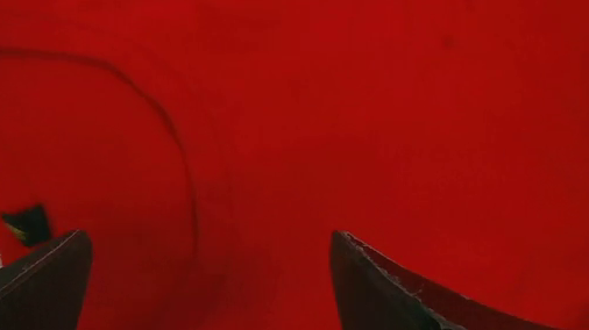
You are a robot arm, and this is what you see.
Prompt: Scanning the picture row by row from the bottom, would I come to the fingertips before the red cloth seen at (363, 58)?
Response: yes

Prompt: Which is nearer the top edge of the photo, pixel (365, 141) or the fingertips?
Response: pixel (365, 141)

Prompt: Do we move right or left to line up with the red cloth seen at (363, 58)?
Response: right

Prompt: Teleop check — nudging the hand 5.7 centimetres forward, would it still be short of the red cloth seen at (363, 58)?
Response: yes

